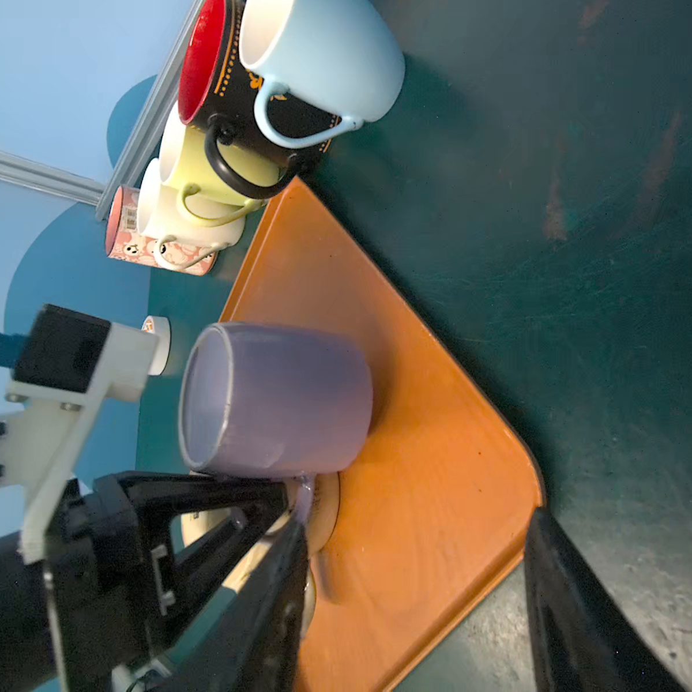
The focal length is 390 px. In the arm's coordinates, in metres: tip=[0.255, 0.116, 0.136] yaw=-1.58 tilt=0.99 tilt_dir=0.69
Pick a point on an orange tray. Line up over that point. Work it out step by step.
Orange tray: pixel (437, 479)
Where the gripper would land: (578, 477)
Error right in the picture ≈ -0.081 m
Error up in the picture ≈ -0.009 m
Picture right, in the arm's axes = (cos(yaw), sin(yaw)) = (cos(-1.58), sin(-1.58)) = (-0.009, -1.000)
Picture up, in the arm's axes = (-sin(yaw), cos(yaw)) = (1.000, -0.009)
Move = error right × picture right + error up × picture up = -0.081 × (-0.009, -1.000) + (-0.009) × (1.000, -0.009) = (-0.008, 0.081) m
New position = tip + move = (0.255, 0.116) + (-0.008, 0.081) = (0.247, 0.197) m
Length of the move = √((-0.008)² + 0.081²) = 0.081 m
Lined up to begin with (within 0.02 m)? 0.081 ≥ 0.02, so no
